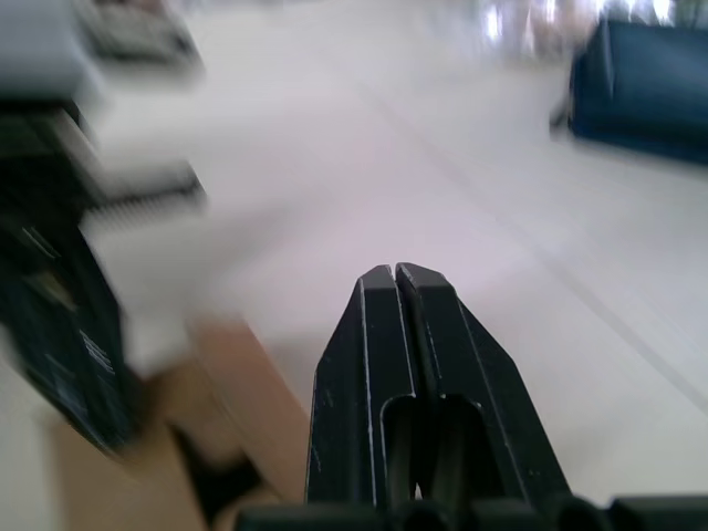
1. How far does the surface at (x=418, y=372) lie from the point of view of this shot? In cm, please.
about 6.5cm
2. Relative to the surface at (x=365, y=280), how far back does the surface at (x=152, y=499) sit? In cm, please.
about 3.3cm
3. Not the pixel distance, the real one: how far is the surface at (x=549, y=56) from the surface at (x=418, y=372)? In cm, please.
about 47.6cm
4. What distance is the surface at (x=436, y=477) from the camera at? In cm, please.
about 6.3cm
